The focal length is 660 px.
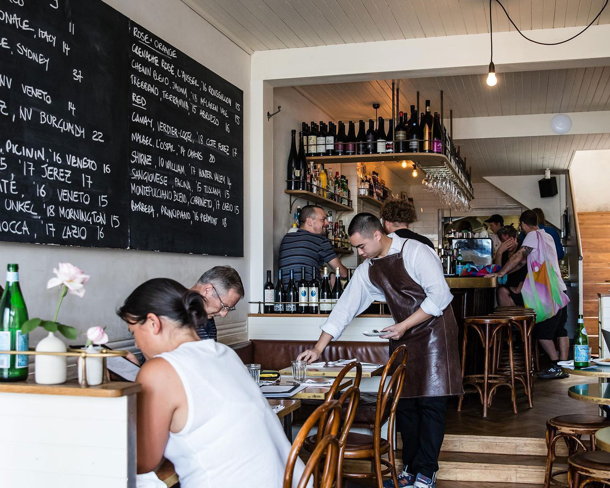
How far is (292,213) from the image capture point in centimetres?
654

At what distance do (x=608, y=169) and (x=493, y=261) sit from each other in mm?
3023

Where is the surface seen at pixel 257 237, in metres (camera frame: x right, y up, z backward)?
(-0.39, 0.05, -5.34)

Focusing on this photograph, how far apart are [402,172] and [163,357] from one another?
970 cm

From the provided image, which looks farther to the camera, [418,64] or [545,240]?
[545,240]

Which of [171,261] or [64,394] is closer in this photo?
[64,394]

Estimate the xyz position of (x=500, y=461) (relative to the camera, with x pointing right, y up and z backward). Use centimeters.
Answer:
(125, -139, -423)

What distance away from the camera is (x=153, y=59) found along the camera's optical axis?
153 inches

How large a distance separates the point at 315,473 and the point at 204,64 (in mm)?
3353

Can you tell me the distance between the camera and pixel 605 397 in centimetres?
291

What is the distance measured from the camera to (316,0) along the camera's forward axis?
437 centimetres

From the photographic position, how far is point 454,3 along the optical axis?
4.39m

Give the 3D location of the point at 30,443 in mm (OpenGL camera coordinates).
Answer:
(-727, -526, -1743)

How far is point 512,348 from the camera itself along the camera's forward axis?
17.6 feet

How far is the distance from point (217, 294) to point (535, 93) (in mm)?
5032

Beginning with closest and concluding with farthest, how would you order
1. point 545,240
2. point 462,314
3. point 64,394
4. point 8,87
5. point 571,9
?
point 64,394 → point 8,87 → point 571,9 → point 462,314 → point 545,240

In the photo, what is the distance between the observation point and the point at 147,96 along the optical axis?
3777 mm

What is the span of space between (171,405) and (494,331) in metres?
3.92

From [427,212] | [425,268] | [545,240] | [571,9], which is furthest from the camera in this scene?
[427,212]

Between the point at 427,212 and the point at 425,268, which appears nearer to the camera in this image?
the point at 425,268

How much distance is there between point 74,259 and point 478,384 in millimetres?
3670

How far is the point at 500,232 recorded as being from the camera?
8062 millimetres

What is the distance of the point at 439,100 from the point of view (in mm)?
7074
